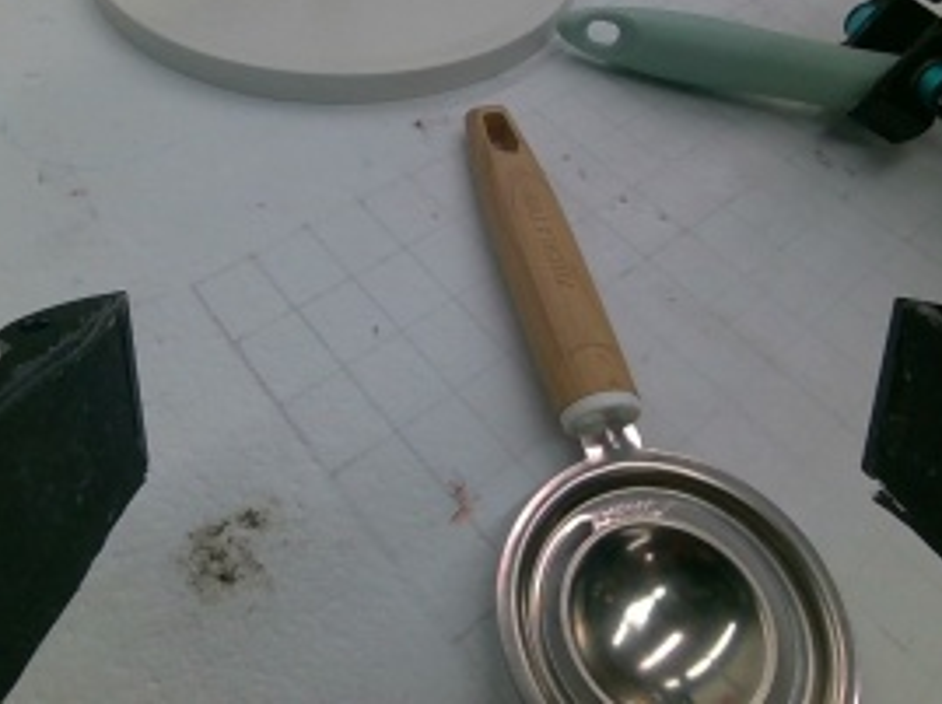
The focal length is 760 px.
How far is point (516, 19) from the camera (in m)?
0.296
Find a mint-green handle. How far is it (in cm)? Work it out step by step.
Position in the image: (712, 54)
Edge pixels: (558, 23), (870, 85)
Size in the image = √((870 - 558)² + (85 - 23)²) = 318 px
True size ≈ 11.5 cm
Depth = focal length · true size / size in the image = 760 · 11.5 / 318 = 27.5 cm
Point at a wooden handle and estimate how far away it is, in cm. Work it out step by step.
Position in the image: (555, 292)
Edge pixels: (508, 283), (579, 254)
Size in the image = √((579 - 508)² + (283 - 254)²) = 77 px
True size ≈ 2.1 cm
Depth = focal length · true size / size in the image = 760 · 2.1 / 77 = 20.7 cm
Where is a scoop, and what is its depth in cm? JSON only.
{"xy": [667, 590], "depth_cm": 16.6}
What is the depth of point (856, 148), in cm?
27.8
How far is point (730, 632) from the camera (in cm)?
16.1
